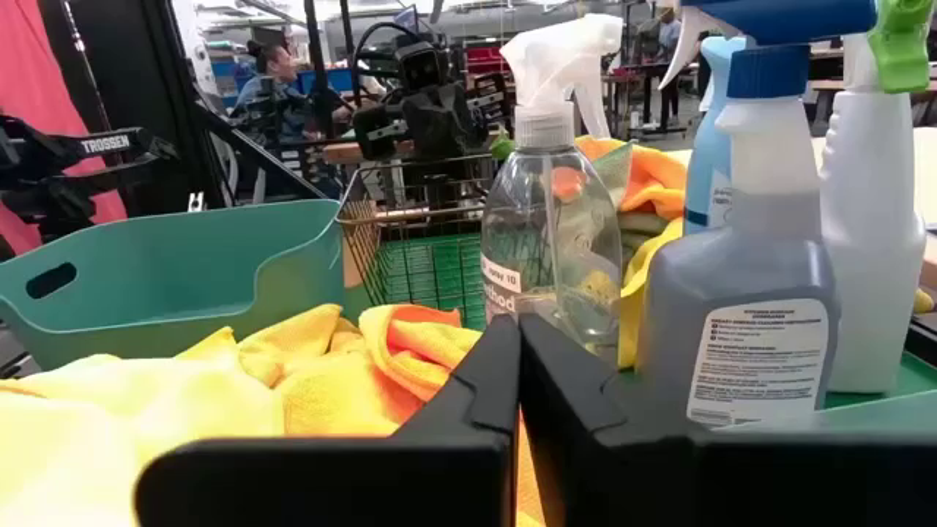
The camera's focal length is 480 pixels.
Compared with the jaws, the blue bottle at pixel 710,161 is off to the right.
To line the gripper up with the blue bottle at pixel 710,161 in its own frame, it must move 6 millimeters up.
